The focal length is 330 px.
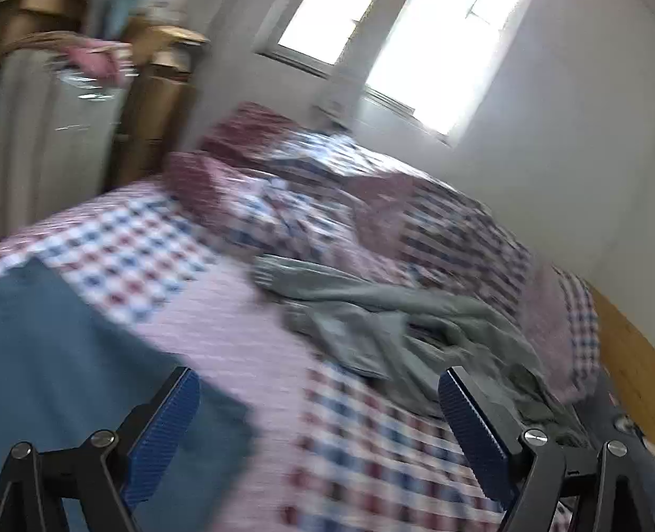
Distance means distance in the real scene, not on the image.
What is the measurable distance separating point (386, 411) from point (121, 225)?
0.592m

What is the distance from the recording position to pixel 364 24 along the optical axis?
1017 mm

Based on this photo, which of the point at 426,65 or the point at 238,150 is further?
the point at 426,65

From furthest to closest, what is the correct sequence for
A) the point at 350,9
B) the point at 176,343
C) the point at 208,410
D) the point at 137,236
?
1. the point at 350,9
2. the point at 137,236
3. the point at 176,343
4. the point at 208,410

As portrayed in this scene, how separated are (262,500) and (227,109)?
144.6 cm

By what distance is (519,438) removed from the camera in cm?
6.6

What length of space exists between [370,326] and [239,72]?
1.255m

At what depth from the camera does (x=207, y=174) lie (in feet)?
2.405

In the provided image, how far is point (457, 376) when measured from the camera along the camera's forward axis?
10.0 centimetres

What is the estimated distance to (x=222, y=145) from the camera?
97.9 centimetres

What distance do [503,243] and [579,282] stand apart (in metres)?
0.380

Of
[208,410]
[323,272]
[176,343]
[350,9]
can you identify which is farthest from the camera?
[350,9]

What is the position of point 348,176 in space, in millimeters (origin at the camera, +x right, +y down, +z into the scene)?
(63, -265, 938)

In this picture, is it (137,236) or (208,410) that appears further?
(137,236)

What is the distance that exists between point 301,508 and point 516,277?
1.112 m

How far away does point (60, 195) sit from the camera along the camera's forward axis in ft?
2.607

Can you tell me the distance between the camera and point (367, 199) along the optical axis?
93.1 cm

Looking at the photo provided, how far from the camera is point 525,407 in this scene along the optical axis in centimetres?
68.9

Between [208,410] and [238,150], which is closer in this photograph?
[208,410]

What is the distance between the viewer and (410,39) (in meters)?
1.194

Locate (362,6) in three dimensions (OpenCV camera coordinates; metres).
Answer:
(0.173, -1.190, 1.130)

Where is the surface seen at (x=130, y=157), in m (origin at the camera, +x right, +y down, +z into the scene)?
(-0.782, -0.447, 1.075)

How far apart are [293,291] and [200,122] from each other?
1120 mm
